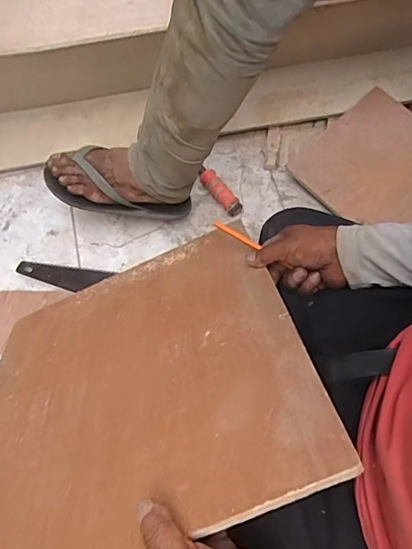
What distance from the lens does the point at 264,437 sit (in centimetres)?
37.4

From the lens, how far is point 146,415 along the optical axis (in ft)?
1.480

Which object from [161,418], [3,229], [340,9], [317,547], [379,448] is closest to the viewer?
[379,448]

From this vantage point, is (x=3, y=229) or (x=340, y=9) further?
(x=3, y=229)

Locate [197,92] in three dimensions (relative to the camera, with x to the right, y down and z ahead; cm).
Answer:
(-1.0, -21.7, 55.6)

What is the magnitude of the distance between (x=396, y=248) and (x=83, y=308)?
0.441 meters

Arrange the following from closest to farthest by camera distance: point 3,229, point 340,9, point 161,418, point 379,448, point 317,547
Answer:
point 379,448, point 317,547, point 161,418, point 340,9, point 3,229

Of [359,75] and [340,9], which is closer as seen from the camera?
[340,9]

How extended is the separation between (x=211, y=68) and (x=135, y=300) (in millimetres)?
310

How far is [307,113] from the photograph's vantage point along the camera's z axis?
0.934 metres

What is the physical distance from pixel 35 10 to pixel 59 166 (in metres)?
0.414

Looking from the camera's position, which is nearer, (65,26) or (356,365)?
(356,365)

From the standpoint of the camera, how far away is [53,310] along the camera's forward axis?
2.382 feet

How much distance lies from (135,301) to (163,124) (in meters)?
0.239

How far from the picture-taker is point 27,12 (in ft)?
3.138

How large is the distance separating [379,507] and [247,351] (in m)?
0.181

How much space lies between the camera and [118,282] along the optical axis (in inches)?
27.82

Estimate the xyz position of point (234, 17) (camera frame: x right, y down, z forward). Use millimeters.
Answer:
(30, -263, 479)

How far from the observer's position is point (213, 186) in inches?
34.65

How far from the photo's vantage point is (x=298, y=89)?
911mm

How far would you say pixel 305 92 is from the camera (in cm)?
91.3

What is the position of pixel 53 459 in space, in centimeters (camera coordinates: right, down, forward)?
(-15.2, 18.4, 45.6)

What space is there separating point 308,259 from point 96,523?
34.3cm
